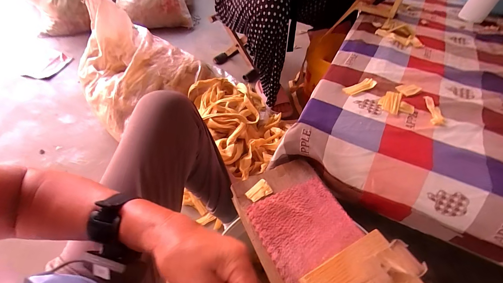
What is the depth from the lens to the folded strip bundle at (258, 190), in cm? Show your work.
Edge pixels: (247, 198), (268, 184)
True span parallel to the image plane ≈ 4.4 cm
Span in pixels = √((268 − 247)² + (198 − 184)²) = 25 px
Focal length ≈ 240 px
Distance from the camera = focal length × true span ÷ span in pixels = 240 × 4.4 ÷ 25 = 42.2 cm
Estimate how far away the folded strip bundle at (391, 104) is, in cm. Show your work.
Edge pixels: (395, 92), (390, 113)
True span parallel to the image plane ≈ 4.2 cm
Span in pixels = √((395 − 390)² + (113 − 92)²) = 22 px
Distance from the camera = focal length × true span ÷ span in pixels = 240 × 4.2 ÷ 22 = 45.8 cm
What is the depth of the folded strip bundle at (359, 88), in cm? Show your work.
Edge pixels: (345, 93), (375, 80)
True span parallel to the image plane ≈ 6.5 cm
Span in pixels = √((375 − 345)² + (93 − 80)²) = 33 px
Distance from the camera = focal length × true span ÷ span in pixels = 240 × 6.5 ÷ 33 = 47.3 cm
